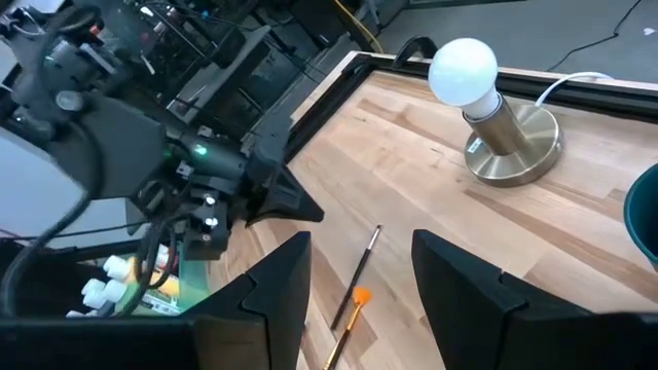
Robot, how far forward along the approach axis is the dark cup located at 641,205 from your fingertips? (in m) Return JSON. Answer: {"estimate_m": 0.067}
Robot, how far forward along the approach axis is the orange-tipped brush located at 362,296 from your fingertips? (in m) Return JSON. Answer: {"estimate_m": 0.221}
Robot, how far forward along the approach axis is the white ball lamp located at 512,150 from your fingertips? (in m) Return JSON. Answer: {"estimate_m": 0.237}
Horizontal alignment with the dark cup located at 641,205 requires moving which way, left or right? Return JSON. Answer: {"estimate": "right"}
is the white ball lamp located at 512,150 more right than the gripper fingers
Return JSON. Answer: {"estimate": true}
